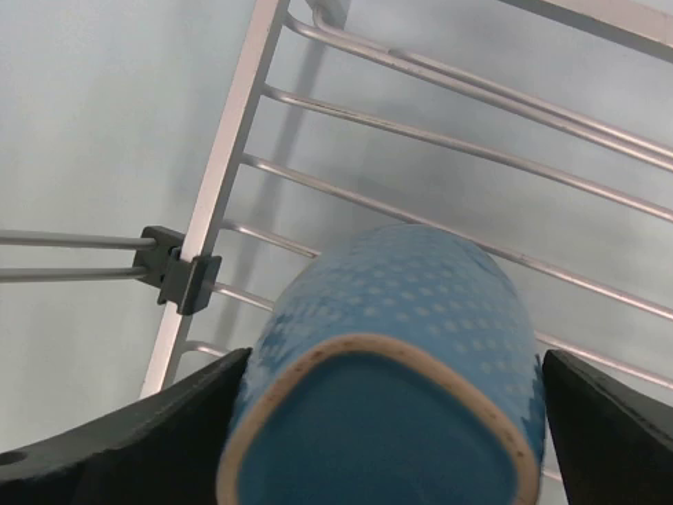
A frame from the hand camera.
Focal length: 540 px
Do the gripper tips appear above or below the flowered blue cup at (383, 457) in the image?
Above.
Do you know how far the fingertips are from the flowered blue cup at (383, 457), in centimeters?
About 5.8 centimeters.
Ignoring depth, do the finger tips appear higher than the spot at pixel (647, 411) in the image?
Yes.
